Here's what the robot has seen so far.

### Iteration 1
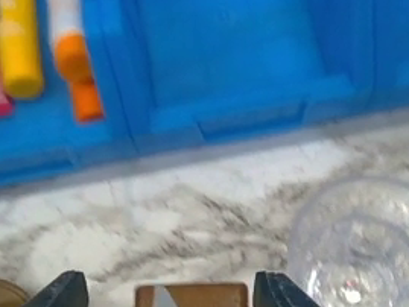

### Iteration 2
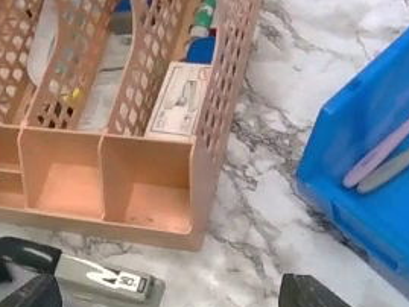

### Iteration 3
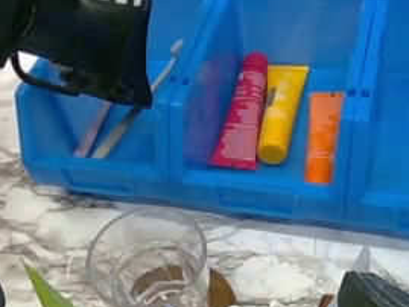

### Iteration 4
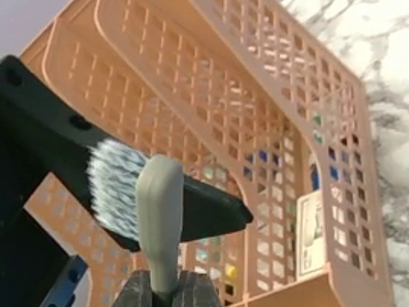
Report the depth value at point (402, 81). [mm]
596 millimetres
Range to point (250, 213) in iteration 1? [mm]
400 millimetres
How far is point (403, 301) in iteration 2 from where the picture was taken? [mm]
477 millimetres
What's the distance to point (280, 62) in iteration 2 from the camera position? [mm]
623 millimetres
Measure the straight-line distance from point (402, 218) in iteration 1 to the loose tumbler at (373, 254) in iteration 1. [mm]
31 millimetres
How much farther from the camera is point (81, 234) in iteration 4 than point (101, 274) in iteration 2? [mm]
188 millimetres
